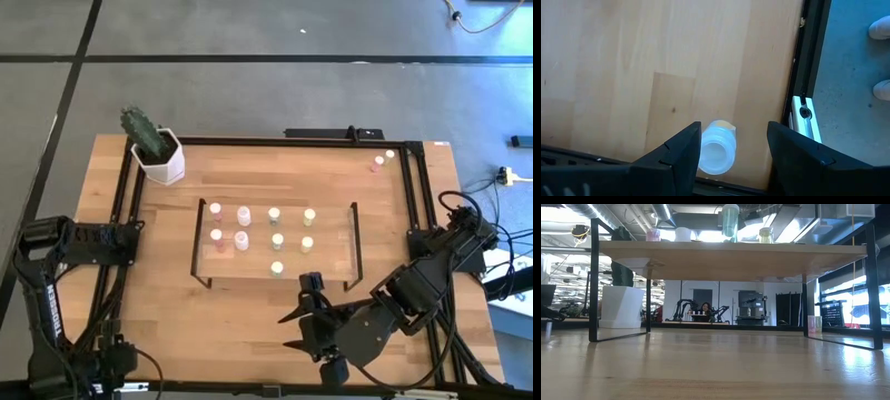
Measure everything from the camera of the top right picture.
1. For alignment with the small pale-capped bottle seen at (716, 151), is a left correction of the hand required?
Options: Yes | No
Yes
2. What's the depth of the small pale-capped bottle seen at (716, 151) in this frame?
Options: 7.3 cm | 13.1 cm
13.1 cm
3. by how far is the small pale-capped bottle seen at (716, 151) above or below the gripper axis in the wrist cam image
Options: 2.6 cm down | 2.6 cm up
2.6 cm down
